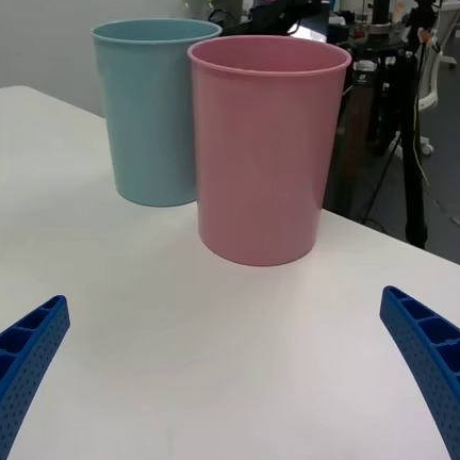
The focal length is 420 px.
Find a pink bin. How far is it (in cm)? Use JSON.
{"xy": [264, 129], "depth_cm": 38.4}
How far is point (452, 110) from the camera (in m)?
3.355
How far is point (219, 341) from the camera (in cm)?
38.1
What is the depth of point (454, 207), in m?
2.121
